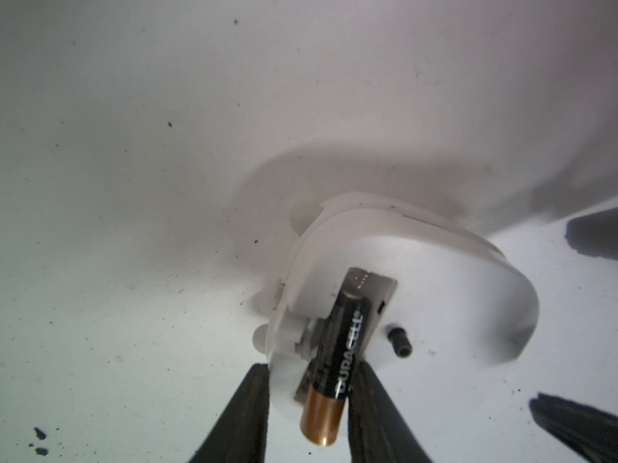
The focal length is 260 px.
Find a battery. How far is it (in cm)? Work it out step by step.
Position in the image: (345, 325)
Edge pixels: (315, 361), (353, 371)
Span in the image = √((353 - 315)² + (371 - 361)²) = 39 px
Real span ≈ 1.3 cm
Depth = focal length · real span / span in the image = 260 · 1.3 / 39 = 8.7 cm
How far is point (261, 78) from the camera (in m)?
0.09
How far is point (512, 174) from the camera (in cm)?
10.5
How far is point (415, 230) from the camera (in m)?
0.08
